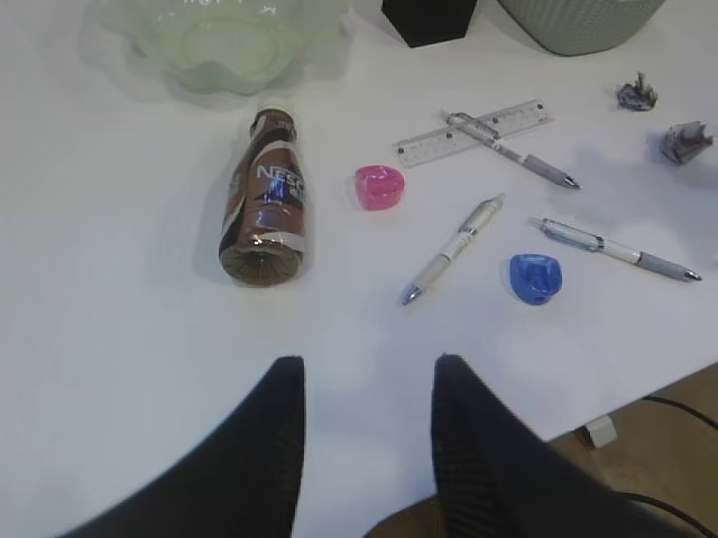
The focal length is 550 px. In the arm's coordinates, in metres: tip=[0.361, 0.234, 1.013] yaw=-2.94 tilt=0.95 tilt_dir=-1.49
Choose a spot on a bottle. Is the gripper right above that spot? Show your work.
Bottle: at (263, 230)
Where the gripper would land: (291, 531)
Error right in the image ≈ -0.036 m
Error up in the image ≈ 0.172 m
Image right, in the arm's axes = (cos(yaw), sin(yaw)) = (cos(-2.94), sin(-2.94)) = (-0.980, -0.200)
Image up, in the arm's axes = (-sin(yaw), cos(yaw)) = (0.200, -0.980)
Move = error right · image right + error up · image up = -0.036 · (-0.980, -0.200) + 0.172 · (0.200, -0.980) = (0.070, -0.161) m
Target = tip + move = (0.361, 0.234) + (0.070, -0.161) = (0.431, 0.073) m
Distance to move = √(0.070² + (-0.161)²) = 0.176 m
Lined up (within 0.02 m)? 0.176 ≥ 0.02, so no
